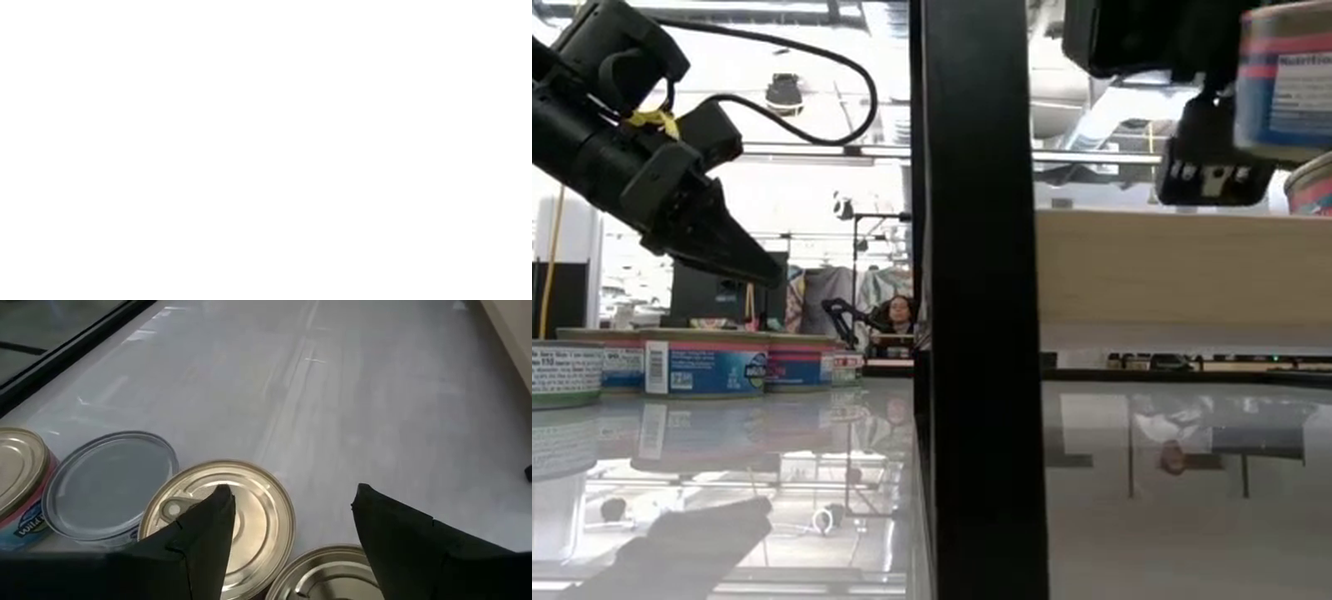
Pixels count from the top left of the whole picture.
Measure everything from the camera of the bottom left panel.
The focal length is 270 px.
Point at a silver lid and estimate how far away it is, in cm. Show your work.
Location: (109, 478)
Endpoints: (74, 540), (141, 430)
Apparent size = sqrt((141 - 74)**2 + (540 - 430)**2) = 129 px
Physical size ~ 8.7 cm
Distance from the camera = focal length * physical size / apparent size = 270 * 8.7 / 129 = 18.2 cm
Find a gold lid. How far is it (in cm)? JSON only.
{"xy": [250, 504], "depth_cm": 16.0}
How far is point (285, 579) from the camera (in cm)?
13.4
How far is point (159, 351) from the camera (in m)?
0.338
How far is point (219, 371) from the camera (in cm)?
31.3
